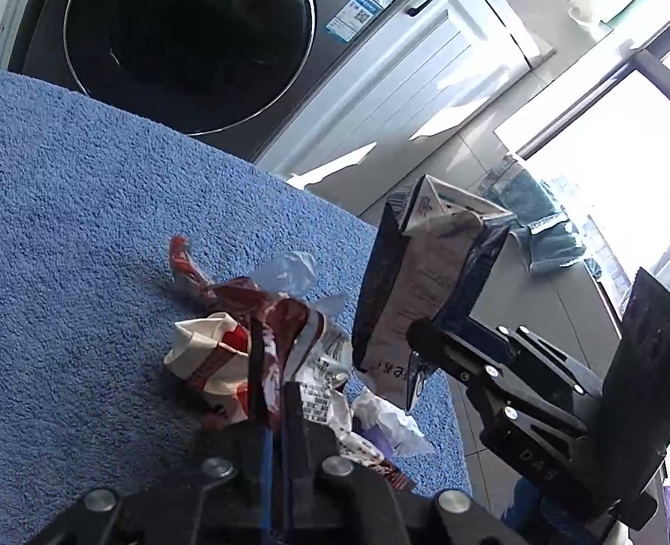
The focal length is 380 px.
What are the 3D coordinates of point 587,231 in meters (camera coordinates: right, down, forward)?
(0.657, -0.112, 0.811)

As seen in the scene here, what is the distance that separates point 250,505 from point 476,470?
0.839 m

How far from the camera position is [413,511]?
0.068m

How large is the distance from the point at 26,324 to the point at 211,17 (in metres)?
0.633

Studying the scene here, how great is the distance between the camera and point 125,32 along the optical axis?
1.674 feet

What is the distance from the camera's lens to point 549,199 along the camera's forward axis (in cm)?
75.5

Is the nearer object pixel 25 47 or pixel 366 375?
pixel 366 375

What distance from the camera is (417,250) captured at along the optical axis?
17.8 centimetres

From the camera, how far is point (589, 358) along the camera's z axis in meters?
0.622

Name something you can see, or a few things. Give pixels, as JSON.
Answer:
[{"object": "crumpled red foil snack wrapper", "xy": [283, 346]}]

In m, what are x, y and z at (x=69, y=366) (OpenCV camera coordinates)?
(-0.135, 0.047, 0.154)

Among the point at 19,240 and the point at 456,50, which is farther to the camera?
the point at 456,50

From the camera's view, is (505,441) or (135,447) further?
(135,447)

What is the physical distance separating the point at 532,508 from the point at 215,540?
0.660 feet

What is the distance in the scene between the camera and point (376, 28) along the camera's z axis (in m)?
0.688

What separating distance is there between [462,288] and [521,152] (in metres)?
0.998

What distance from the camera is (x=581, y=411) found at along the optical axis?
6.57 inches

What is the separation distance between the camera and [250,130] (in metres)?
0.797
